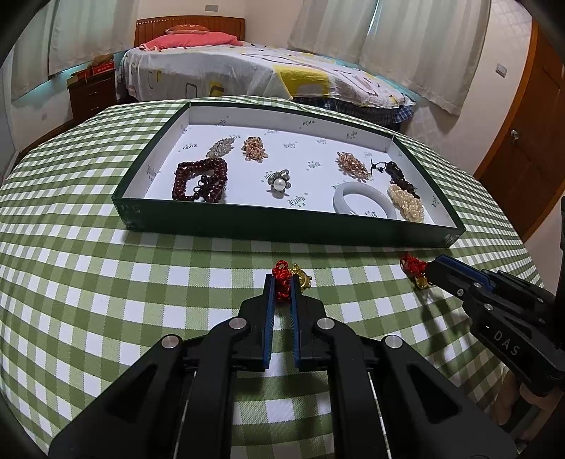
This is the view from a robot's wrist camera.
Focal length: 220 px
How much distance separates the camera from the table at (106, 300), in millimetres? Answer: 103 millimetres.
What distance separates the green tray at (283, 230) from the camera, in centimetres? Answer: 15.4 centimetres.
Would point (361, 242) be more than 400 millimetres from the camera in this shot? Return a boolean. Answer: False
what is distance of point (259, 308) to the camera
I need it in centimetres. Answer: 8.9 centimetres.
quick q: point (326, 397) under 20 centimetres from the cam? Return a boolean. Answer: True
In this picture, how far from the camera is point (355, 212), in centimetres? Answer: 20.5 centimetres.
